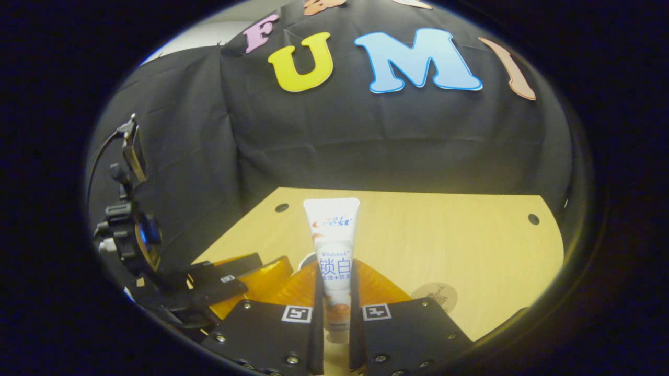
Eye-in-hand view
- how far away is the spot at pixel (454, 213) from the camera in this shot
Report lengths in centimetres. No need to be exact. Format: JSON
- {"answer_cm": 37}
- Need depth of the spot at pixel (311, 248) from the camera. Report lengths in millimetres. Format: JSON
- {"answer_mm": 376}
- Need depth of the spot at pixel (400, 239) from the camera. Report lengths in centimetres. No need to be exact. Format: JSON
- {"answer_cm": 35}
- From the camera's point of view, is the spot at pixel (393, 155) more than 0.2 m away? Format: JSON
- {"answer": true}
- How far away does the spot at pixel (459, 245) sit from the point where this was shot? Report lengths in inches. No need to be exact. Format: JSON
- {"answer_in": 11}
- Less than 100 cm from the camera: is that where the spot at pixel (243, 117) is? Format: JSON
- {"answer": true}
